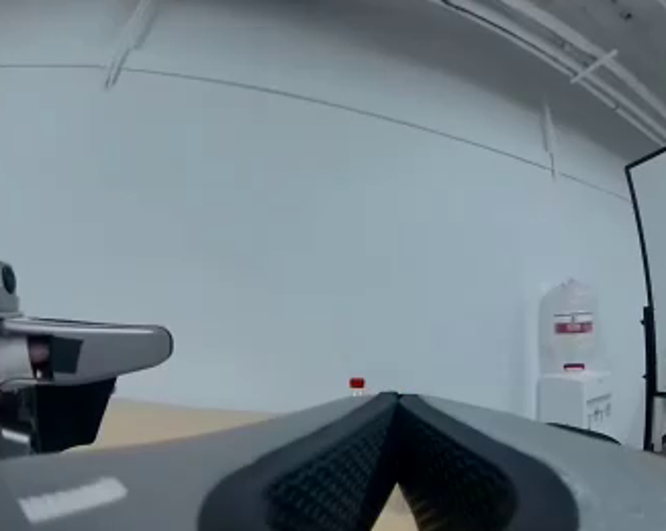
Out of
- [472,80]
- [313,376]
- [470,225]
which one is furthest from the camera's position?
[472,80]

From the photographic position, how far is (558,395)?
1.141m

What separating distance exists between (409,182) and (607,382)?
1.346 m

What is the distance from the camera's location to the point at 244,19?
4.382 feet

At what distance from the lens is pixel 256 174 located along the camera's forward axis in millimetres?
1221

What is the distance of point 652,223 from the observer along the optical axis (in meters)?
0.687

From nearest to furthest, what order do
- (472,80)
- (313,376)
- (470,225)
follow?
(313,376) < (470,225) < (472,80)

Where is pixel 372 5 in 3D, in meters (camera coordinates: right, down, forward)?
(0.168, -1.563, 1.505)

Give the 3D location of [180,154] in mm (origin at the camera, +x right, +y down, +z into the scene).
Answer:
(-622, -433, 1182)

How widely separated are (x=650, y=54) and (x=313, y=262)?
11.091 ft

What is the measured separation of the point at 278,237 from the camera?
119.6cm

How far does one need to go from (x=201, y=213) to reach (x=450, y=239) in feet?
3.434

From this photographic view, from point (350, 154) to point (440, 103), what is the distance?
2.076 feet

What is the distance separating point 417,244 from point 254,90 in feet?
3.275

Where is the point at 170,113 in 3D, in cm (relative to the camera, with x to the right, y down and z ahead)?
(-70.8, -62.2, 119.8)

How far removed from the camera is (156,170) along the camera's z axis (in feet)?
3.789

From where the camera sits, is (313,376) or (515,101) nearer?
(313,376)

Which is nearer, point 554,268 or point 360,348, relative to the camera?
point 360,348

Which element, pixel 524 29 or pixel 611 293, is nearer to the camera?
pixel 524 29

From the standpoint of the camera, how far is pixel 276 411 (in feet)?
3.577

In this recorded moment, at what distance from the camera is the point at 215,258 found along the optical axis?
114.5 centimetres

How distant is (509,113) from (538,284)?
106.5 centimetres

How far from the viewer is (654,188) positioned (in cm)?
67.5
